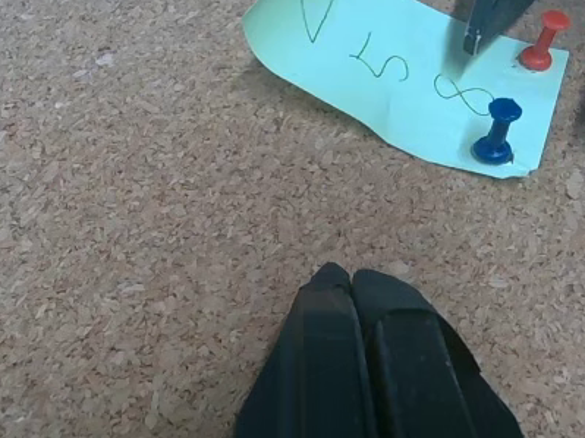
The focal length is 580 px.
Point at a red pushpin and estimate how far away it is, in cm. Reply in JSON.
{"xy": [535, 57], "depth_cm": 14.5}
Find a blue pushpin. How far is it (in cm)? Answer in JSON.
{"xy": [490, 148], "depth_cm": 12.7}
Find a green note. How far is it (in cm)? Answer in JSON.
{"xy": [330, 25], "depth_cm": 14.1}
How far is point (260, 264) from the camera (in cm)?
11.1
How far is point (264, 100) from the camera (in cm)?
13.5
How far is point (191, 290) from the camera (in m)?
0.106
